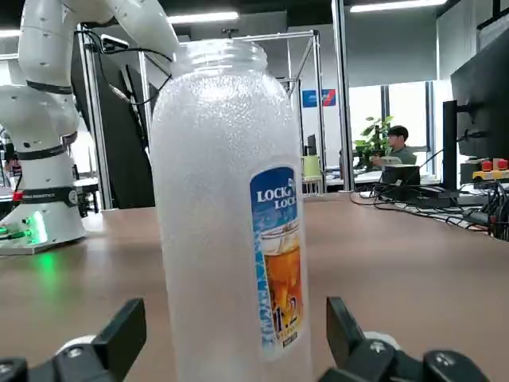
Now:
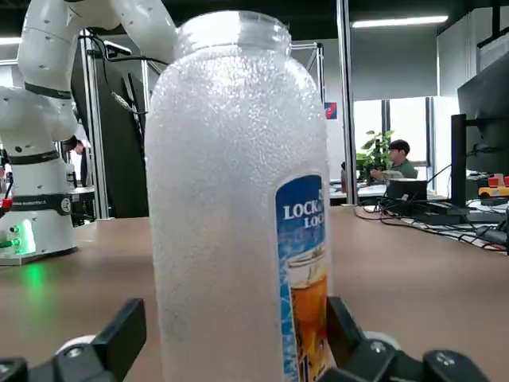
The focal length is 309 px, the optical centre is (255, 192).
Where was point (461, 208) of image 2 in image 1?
[452, 192]
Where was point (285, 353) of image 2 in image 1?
[261, 304]
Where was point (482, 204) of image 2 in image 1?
[474, 187]
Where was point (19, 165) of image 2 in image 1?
[28, 160]
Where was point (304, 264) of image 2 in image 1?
[275, 237]
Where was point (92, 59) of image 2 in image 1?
[90, 52]
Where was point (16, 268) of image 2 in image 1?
[29, 257]
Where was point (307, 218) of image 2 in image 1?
[277, 201]
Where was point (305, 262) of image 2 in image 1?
[277, 235]
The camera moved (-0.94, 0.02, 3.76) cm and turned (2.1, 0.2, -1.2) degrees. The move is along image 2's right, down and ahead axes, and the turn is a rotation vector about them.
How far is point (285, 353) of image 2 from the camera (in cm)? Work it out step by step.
In image 1: (261, 304)
Lens distortion: small
Without the rotation = (261, 304) rotated by (-2.1, -0.2, 1.2) degrees = (257, 317)
Disparity in y = 317 − 353 = -36 px
Pixels from centre = 317 − 192 = 125 px
Depth = (focal length × move down − pixels from centre × move ahead) / disparity = (309 × 0.02 − 125 × 3.76) / (-36) = (6.18 − 470) / (-36) = -463.82 / (-36) = 12.9 cm
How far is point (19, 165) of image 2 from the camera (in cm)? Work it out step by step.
In image 1: (28, 160)
Lens distortion: small
Without the rotation = (28, 160) rotated by (-2.1, -0.2, 1.2) degrees = (28, 167)
Disparity in x = 28 − 19 = 9 px, too small to triangulate
Estimated depth ≈ 67.9 cm
